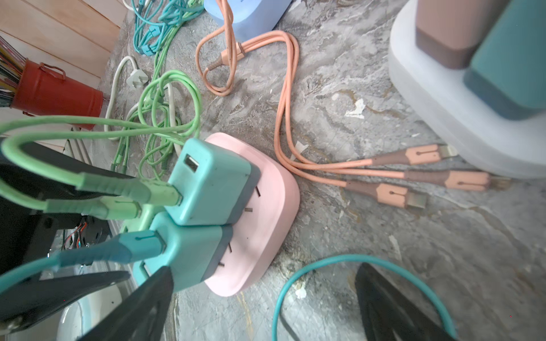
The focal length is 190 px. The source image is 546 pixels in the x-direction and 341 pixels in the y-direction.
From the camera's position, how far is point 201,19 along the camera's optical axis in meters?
0.261

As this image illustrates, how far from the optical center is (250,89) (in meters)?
0.189

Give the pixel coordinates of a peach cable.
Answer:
(283, 103)

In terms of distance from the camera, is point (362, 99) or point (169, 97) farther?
point (169, 97)

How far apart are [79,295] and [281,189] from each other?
14.3 cm

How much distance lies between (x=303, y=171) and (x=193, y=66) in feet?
0.671

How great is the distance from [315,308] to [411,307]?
0.237 ft

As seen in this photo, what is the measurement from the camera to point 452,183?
0.098m

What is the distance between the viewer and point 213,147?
3.94 inches

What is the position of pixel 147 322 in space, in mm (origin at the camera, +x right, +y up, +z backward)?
(-44, -57, -75)

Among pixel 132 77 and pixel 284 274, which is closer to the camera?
pixel 284 274

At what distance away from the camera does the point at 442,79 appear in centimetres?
8.4

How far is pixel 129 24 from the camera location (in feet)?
1.375

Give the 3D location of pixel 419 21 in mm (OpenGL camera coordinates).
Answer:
(66, 56, -79)

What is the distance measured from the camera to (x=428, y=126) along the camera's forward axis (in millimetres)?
109

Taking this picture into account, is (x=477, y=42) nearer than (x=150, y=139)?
Yes

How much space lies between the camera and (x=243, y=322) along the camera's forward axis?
149mm

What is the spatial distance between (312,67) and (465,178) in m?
0.118
